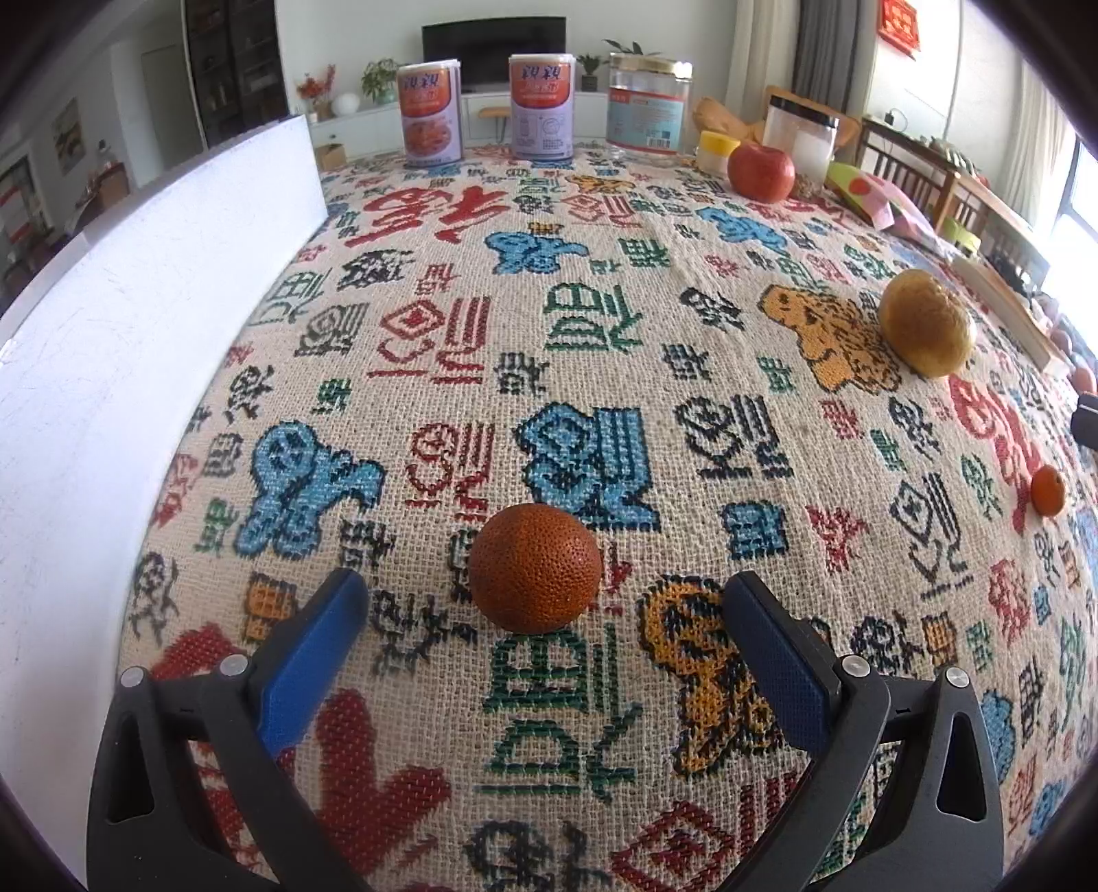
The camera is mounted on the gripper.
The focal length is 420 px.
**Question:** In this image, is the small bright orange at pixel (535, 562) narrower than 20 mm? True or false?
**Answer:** False.

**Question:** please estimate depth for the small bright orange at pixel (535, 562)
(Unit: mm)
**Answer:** 90

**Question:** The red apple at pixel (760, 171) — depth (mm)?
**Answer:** 293

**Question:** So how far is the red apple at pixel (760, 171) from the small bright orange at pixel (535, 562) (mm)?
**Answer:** 407

